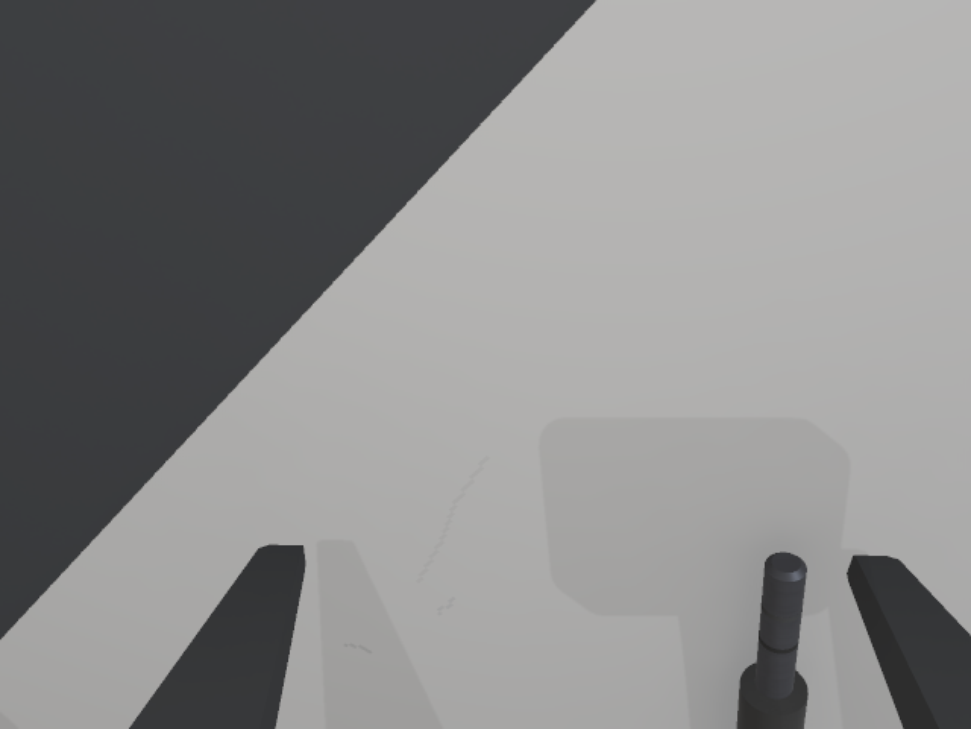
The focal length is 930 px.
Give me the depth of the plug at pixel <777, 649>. Looks like 15.2 cm.
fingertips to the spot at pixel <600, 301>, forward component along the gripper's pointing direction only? 1.7 cm or so.
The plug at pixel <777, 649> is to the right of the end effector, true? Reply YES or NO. YES
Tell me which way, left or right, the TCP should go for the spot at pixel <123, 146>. Easy: left.
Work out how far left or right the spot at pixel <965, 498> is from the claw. Something like 6.2 cm to the right.
